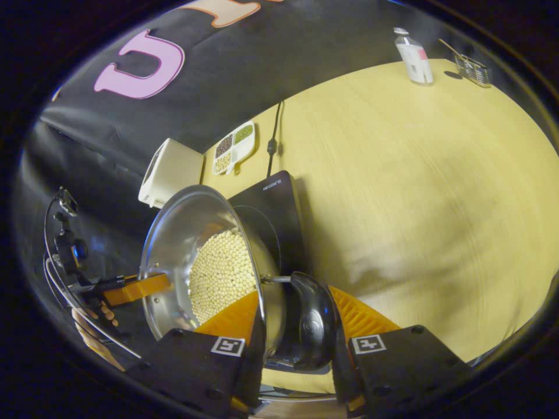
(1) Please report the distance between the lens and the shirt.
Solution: No shirt in this image
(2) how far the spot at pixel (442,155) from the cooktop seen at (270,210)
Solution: 0.296 m
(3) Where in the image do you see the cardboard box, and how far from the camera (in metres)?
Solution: Not in frame
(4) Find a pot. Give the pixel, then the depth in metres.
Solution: (182,233), 0.271 m
